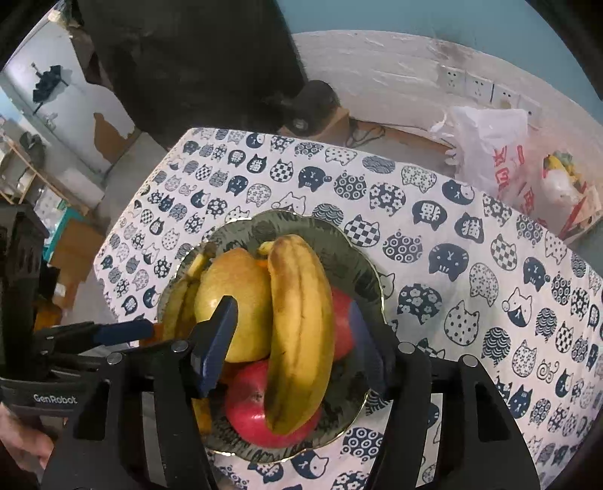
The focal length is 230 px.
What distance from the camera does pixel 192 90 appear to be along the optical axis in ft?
1.56

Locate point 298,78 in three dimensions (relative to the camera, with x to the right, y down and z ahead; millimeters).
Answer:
(28, -625, 715)

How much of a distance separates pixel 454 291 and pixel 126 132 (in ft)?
9.02

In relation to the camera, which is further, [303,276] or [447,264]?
[447,264]

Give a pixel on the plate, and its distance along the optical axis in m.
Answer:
[338, 241], 0.201 m

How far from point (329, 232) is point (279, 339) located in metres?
0.12

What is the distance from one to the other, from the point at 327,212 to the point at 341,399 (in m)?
0.20

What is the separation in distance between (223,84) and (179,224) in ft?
1.49

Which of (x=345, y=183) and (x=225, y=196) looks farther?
(x=225, y=196)

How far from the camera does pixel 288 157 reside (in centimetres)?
31.6

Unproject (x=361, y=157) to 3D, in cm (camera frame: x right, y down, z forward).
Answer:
(8.7, -10.8, 26.6)

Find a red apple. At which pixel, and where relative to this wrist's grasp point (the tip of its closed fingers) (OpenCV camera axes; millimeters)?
[256, 415], offset (-23, 73, -11)

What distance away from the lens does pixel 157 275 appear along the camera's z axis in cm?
32.8

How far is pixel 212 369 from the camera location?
0.07 meters

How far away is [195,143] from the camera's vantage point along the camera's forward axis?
44.4 cm

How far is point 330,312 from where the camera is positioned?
11.8 cm

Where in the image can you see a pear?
(234, 294)

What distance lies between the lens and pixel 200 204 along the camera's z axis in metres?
0.37

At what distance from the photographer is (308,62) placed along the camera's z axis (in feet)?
2.19

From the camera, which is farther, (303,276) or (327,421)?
(327,421)
